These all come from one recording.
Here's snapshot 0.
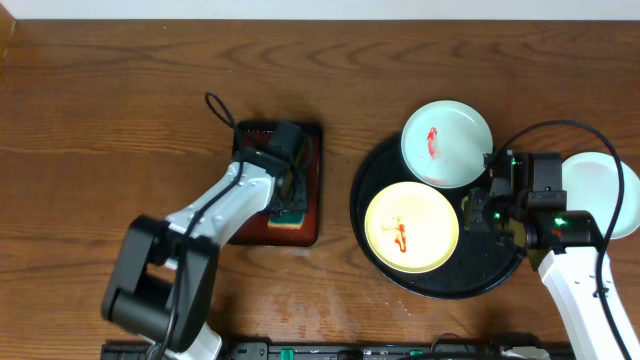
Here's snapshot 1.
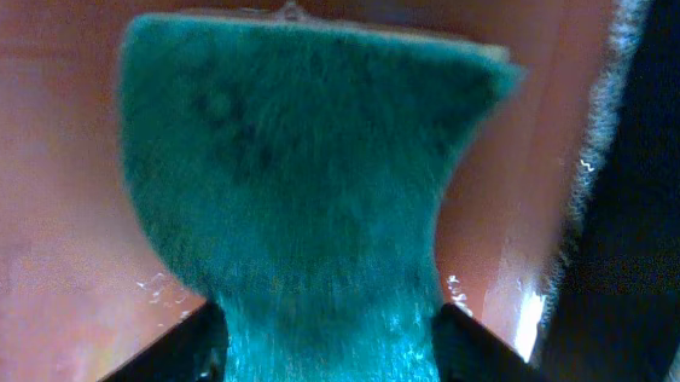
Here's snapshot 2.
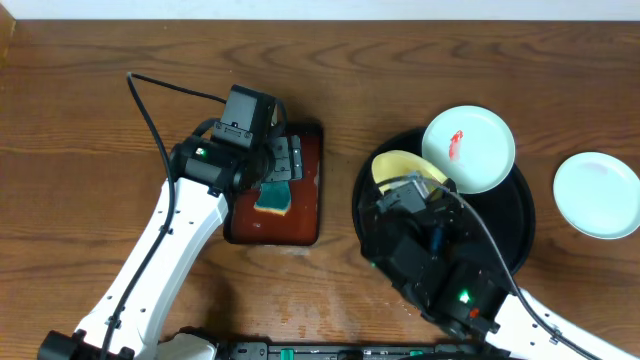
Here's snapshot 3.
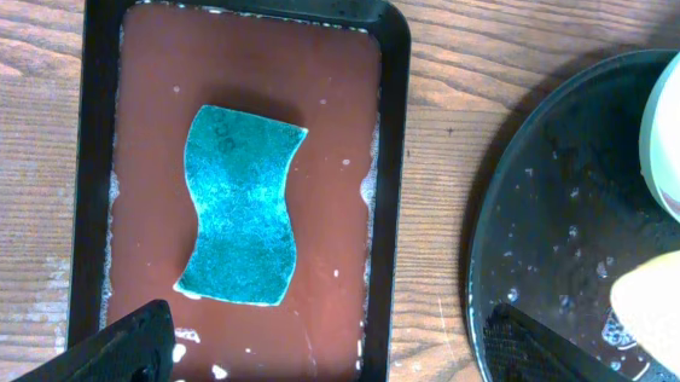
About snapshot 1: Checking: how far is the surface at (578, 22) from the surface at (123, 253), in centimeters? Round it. 12 cm
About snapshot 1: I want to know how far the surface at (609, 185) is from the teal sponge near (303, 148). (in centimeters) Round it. 8 cm
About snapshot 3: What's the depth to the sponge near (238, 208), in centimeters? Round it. 24 cm
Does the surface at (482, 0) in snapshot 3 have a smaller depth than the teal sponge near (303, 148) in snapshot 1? no
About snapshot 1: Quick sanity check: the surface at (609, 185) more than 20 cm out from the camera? no
